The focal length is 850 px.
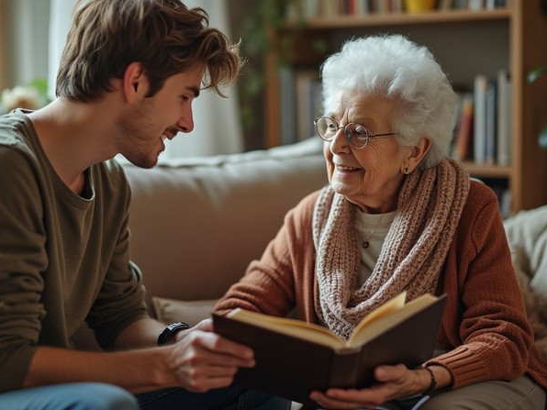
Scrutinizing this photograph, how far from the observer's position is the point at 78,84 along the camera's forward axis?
4.82 feet

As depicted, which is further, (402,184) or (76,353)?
(402,184)

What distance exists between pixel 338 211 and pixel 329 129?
182 millimetres

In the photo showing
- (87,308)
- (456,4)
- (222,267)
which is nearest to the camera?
(87,308)

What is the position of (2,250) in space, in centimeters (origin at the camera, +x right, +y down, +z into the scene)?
(-42, 7, 132)

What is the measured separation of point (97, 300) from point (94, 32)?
585mm

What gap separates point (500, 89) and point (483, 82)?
8 centimetres

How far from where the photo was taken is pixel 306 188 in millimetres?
2395

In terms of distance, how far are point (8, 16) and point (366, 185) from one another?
179 cm

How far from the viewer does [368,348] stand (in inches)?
54.7

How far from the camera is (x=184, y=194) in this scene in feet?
7.27

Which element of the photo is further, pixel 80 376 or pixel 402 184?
pixel 402 184

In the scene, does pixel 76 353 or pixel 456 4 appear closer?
pixel 76 353

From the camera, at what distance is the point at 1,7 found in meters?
3.03

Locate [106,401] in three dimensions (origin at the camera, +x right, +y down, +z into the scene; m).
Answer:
(-0.24, 0.29, 1.24)

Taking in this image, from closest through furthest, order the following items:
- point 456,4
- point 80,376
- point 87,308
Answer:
1. point 80,376
2. point 87,308
3. point 456,4

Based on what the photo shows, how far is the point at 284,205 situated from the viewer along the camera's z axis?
2327 millimetres

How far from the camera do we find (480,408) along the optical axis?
1612 millimetres

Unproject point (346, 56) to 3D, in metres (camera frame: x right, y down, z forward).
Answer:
(0.16, -0.33, 1.90)

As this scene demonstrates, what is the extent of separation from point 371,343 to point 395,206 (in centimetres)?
59

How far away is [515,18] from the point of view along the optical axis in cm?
282

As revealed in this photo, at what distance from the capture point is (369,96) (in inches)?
72.5

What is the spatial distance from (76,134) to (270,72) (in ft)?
6.42
